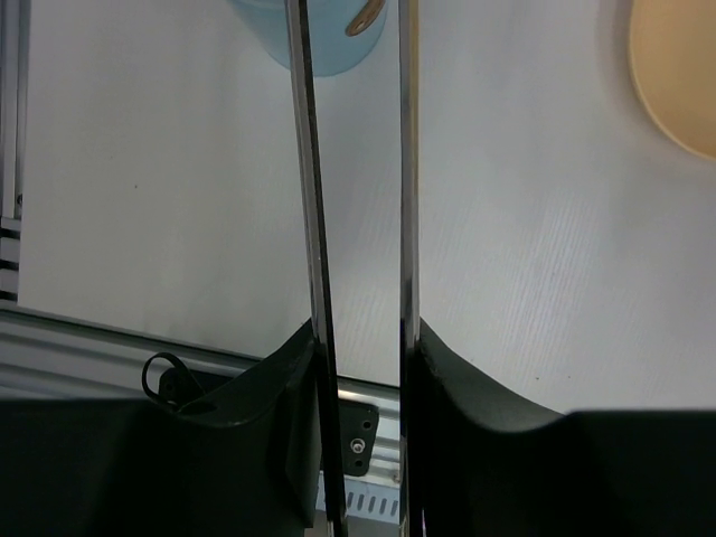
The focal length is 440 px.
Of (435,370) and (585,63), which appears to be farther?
(585,63)

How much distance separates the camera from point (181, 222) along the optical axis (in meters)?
0.367

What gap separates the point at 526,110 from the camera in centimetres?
34.3

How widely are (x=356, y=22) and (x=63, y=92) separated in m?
0.258

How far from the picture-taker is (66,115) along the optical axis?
0.351 metres

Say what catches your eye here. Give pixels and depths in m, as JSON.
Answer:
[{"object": "light blue lunch box", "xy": [336, 39], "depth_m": 0.260}]

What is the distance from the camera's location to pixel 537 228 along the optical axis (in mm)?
362

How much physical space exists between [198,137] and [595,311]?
14.37 inches

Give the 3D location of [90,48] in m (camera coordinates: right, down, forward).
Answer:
(-0.215, -0.174, 0.340)

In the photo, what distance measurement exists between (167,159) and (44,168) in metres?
0.106

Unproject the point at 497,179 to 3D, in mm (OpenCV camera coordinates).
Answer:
(108, -73, 354)

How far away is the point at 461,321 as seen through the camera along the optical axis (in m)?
0.380

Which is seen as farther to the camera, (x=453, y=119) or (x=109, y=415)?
(x=453, y=119)

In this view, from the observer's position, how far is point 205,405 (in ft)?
0.255

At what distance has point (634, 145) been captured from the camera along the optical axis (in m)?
0.346

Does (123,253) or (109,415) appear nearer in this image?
(109,415)

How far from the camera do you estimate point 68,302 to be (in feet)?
1.261

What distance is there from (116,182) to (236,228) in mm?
106
